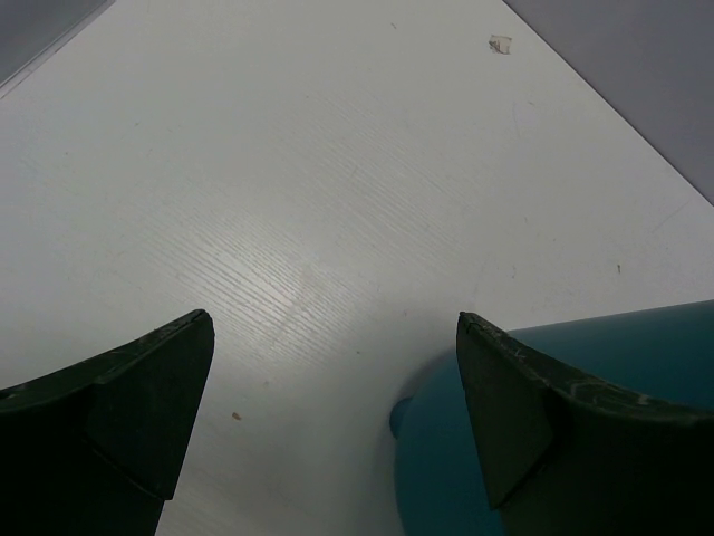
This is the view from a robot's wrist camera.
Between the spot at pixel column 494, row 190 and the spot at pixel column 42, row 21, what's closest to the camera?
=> The spot at pixel column 42, row 21.
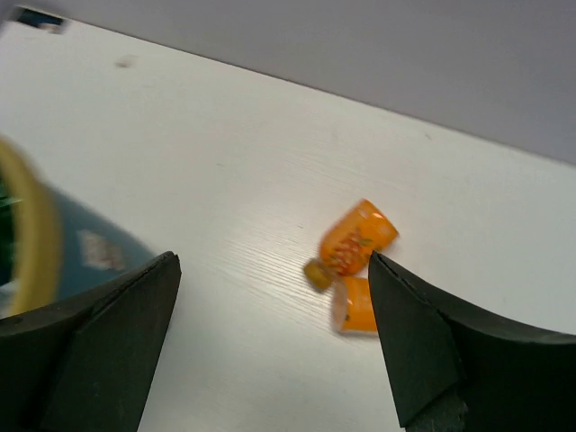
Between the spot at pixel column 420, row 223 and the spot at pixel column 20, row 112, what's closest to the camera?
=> The spot at pixel column 420, row 223.
